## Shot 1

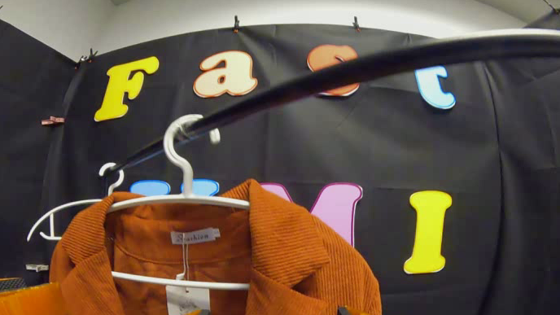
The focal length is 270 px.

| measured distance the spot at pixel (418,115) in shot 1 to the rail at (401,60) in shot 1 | 32.0in |
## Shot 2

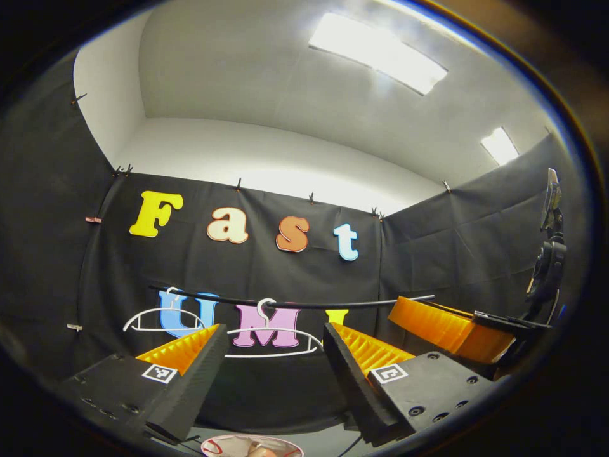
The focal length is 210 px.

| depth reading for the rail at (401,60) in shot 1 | 4.7in |
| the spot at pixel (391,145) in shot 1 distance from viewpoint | 30.7in |
